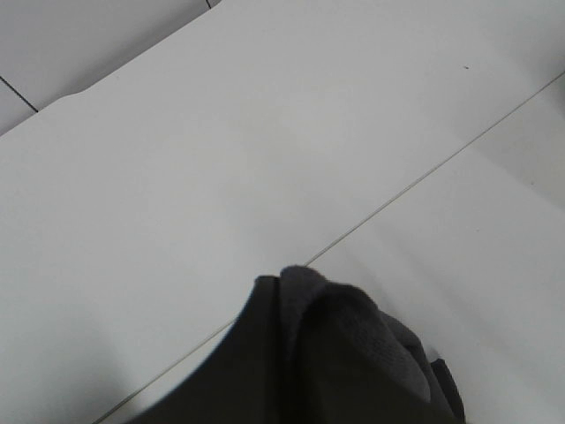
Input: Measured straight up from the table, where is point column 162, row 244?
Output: 0.0 centimetres
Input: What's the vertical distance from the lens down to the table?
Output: 47.3 centimetres
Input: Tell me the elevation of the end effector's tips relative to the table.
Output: 35.9 centimetres
